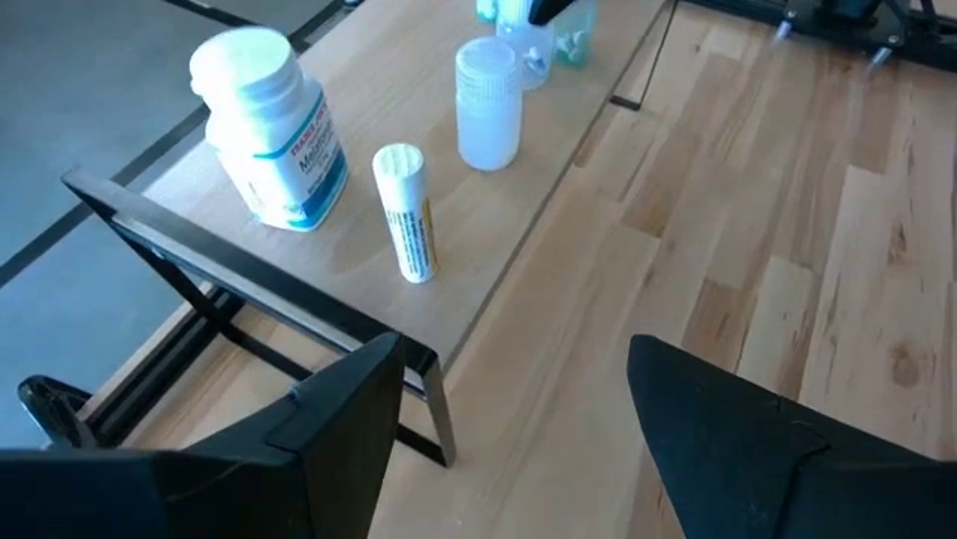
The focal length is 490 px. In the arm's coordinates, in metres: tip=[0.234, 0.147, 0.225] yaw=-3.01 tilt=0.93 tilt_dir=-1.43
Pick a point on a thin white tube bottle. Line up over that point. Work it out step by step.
Thin white tube bottle: pixel (404, 210)
Spot straight below the gripper: (504, 511)
Error right in the image ≈ -0.040 m
Error up in the image ≈ 0.075 m
Image right, in the arm's axes = (cos(yaw), sin(yaw)) = (cos(-3.01), sin(-3.01)) = (-0.991, -0.131)
Image up, in the arm's axes = (-sin(yaw), cos(yaw)) = (0.131, -0.991)
Move = error right × image right + error up × image up = -0.040 × (-0.991, -0.131) + 0.075 × (0.131, -0.991) = (0.049, -0.069) m
Goal = tip + move = (0.234, 0.147) + (0.049, -0.069) = (0.283, 0.078) m
Distance to move = √(0.049² + (-0.069)²) = 0.085 m
Lined up before the move (within 0.02 m)? 0.085 ≥ 0.02, so no
